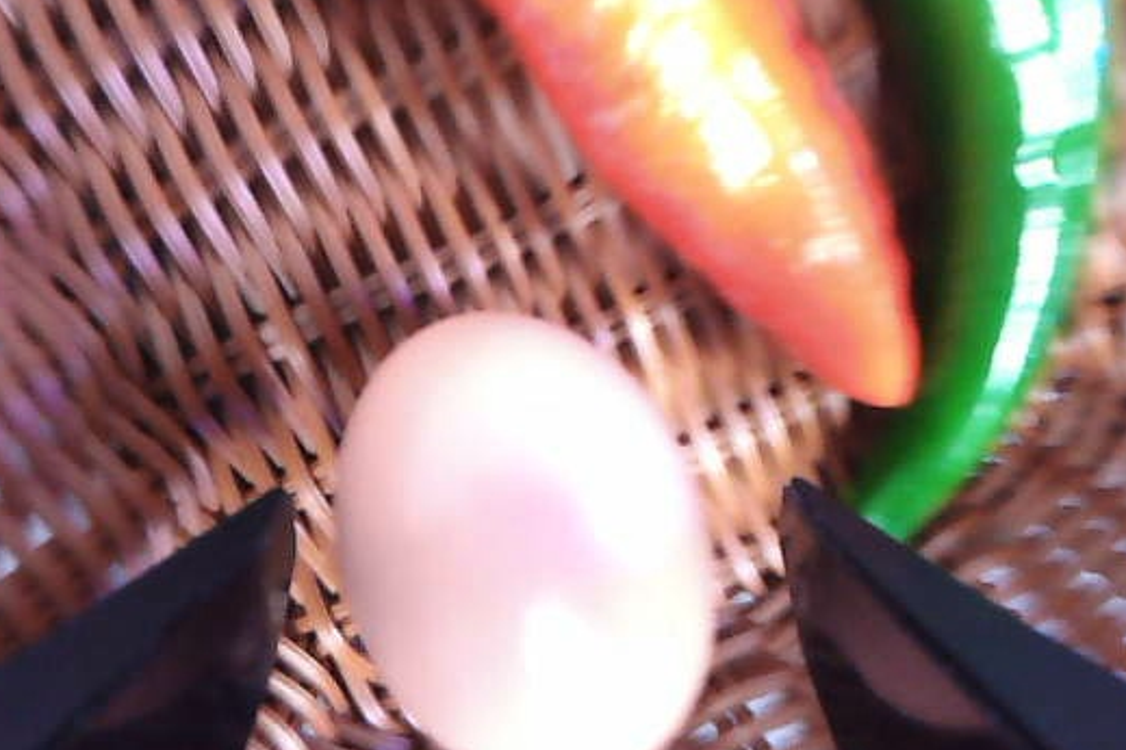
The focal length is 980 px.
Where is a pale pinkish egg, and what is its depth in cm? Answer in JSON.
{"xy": [526, 547], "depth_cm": 11.2}
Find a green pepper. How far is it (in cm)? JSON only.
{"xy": [981, 81], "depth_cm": 12.0}
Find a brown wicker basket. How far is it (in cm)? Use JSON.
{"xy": [90, 189], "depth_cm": 13.2}
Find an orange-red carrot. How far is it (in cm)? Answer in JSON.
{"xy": [634, 57], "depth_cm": 11.2}
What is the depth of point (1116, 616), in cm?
14.2
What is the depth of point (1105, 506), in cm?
15.4
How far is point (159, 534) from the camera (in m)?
0.135
